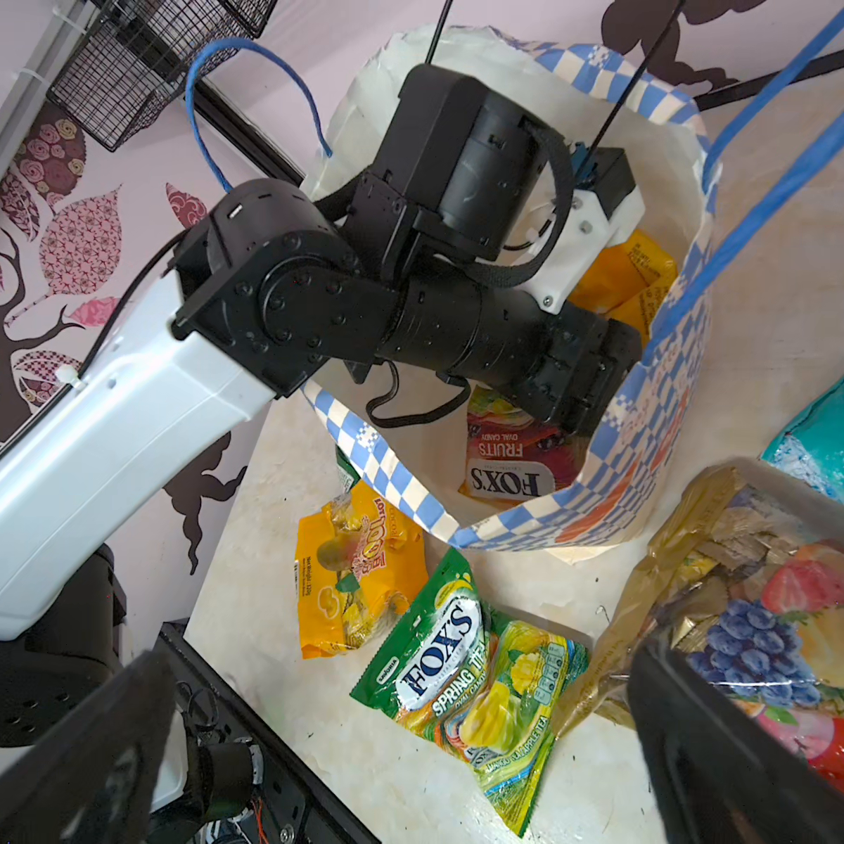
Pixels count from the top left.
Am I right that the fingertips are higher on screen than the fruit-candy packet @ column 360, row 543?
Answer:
No.
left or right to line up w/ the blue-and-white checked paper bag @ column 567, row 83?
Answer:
right
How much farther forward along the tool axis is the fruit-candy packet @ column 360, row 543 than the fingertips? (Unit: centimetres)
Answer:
30.8 centimetres ahead.
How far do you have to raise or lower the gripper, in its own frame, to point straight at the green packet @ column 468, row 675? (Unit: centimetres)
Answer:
Move 27.2 centimetres down.
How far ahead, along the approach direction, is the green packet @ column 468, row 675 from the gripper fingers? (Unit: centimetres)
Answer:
Something like 19.4 centimetres.
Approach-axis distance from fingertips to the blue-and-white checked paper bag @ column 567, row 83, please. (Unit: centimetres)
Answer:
27.2 centimetres along the approach axis.
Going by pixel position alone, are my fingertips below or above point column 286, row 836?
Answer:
The fingertips appear above point column 286, row 836 in the photo.
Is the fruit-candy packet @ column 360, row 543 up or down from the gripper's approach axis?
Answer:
You'd move down.
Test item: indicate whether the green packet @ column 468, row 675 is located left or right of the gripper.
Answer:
Right!
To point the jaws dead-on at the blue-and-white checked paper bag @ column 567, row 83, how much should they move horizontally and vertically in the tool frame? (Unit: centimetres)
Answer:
Go 9.6 centimetres right and 12.2 centimetres up.
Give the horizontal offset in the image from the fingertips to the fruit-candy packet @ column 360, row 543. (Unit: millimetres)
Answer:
Probably 46 millimetres left.
